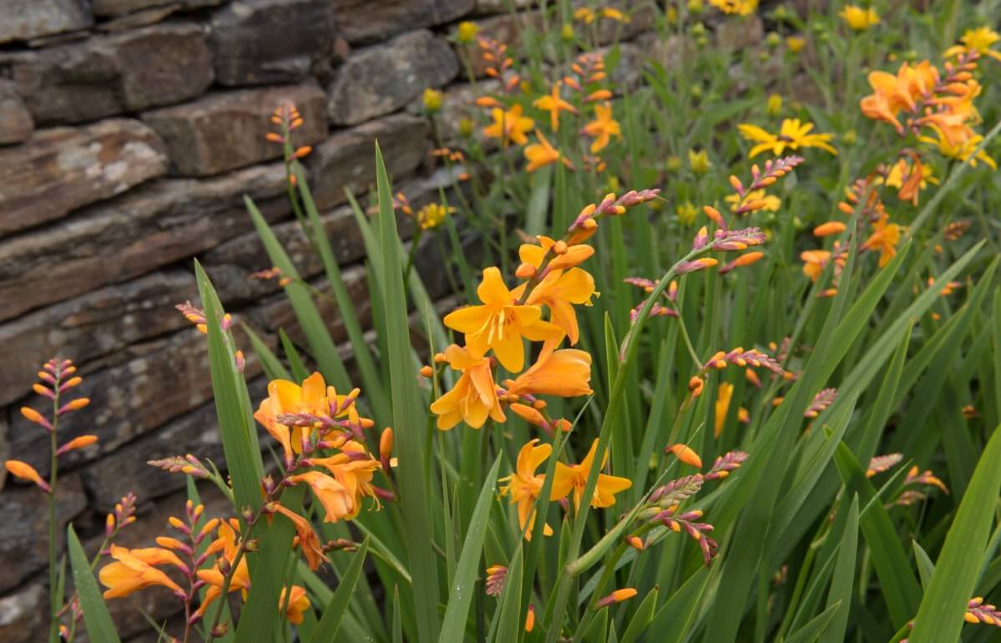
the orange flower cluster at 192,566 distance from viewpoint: 0.846 meters.
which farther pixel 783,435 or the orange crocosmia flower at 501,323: Pixel 783,435.
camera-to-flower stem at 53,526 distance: 0.897 meters.
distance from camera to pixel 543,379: 0.832 meters.
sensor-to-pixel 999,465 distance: 0.824 meters.
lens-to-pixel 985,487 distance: 0.828 meters.
